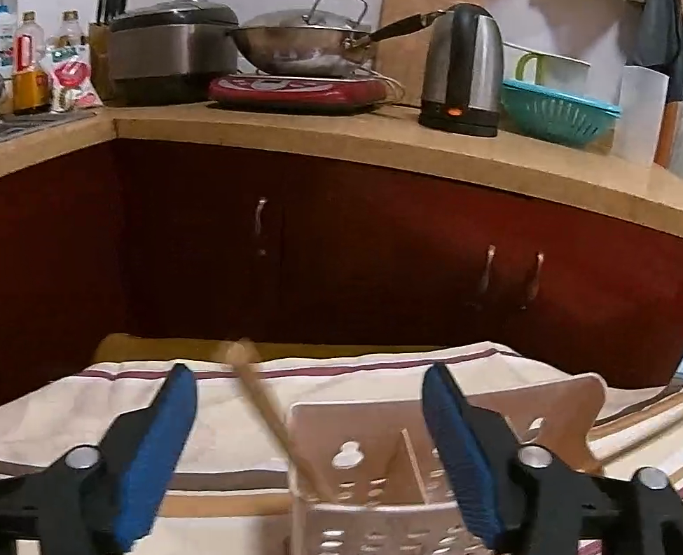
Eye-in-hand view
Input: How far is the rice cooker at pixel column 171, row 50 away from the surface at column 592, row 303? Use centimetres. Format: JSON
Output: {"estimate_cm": 89.7}
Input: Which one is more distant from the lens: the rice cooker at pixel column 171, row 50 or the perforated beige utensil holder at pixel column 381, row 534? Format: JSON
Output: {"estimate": "rice cooker"}
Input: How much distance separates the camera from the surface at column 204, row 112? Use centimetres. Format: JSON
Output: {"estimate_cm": 70.6}
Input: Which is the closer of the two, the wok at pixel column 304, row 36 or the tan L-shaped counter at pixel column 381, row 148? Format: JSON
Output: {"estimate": "tan L-shaped counter"}
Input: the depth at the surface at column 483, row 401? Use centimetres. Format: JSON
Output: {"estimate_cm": 21.6}
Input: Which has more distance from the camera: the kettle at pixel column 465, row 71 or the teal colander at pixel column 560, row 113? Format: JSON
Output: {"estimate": "teal colander"}
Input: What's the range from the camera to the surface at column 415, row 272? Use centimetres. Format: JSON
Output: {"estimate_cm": 63.6}
